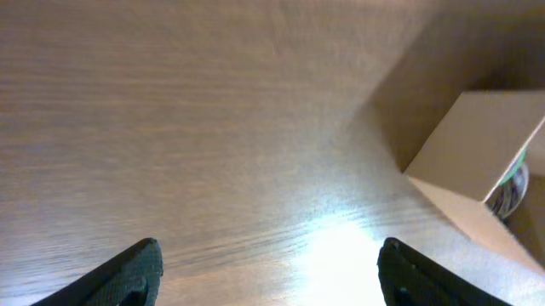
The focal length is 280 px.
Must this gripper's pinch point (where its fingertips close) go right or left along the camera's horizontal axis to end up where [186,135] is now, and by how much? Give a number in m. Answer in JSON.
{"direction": "left", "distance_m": 0.082}

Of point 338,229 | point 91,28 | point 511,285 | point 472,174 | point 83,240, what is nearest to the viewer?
point 91,28

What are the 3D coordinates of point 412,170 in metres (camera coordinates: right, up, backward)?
(0.177, -0.021, -0.349)

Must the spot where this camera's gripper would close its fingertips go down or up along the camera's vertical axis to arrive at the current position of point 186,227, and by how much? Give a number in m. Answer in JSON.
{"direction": "down", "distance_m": 0.042}

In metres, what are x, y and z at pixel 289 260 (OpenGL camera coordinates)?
(0.020, -0.127, -0.329)

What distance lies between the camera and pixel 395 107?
1.093ft

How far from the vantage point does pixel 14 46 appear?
213 millimetres

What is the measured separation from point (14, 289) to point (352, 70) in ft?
1.277

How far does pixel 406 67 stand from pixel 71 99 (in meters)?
0.347

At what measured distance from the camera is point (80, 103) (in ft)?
0.764

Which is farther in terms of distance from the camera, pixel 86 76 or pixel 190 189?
pixel 190 189

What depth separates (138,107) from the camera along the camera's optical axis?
0.247 metres

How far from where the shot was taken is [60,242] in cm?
24.9

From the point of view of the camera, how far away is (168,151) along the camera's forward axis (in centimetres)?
26.2

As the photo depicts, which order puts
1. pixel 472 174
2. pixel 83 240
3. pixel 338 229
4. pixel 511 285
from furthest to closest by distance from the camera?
pixel 511 285
pixel 338 229
pixel 472 174
pixel 83 240

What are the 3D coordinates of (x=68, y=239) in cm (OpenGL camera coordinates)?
(-18.7, -7.8, -25.0)

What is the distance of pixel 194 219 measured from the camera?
283 mm

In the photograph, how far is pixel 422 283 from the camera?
2.71 inches

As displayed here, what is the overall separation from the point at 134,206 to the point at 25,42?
158 mm

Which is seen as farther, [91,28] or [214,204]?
[214,204]

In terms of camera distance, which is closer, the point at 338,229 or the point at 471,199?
the point at 471,199

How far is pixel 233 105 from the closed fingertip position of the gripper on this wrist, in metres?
0.199

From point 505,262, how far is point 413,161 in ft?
0.969

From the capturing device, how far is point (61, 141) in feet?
0.768

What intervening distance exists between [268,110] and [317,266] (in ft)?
0.665

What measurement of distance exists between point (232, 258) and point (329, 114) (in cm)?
19.3

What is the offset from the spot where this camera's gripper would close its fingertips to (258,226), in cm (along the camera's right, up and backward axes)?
(-1.5, -4.7, -21.2)
